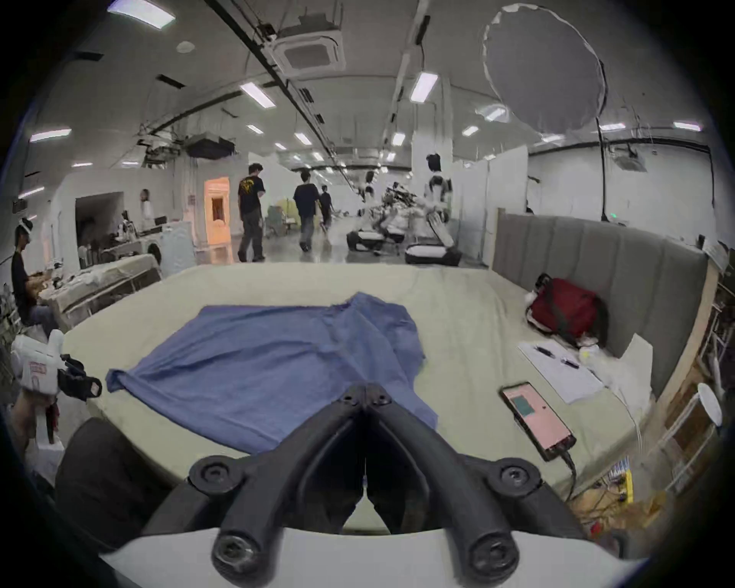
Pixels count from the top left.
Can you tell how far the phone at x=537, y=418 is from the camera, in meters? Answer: 0.243
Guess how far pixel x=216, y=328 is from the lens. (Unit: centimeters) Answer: 48.6
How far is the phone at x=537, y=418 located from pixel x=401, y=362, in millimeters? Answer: 275
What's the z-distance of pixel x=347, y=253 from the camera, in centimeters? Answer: 409.0
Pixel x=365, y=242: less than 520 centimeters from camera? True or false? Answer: true
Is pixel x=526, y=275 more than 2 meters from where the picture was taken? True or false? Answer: false
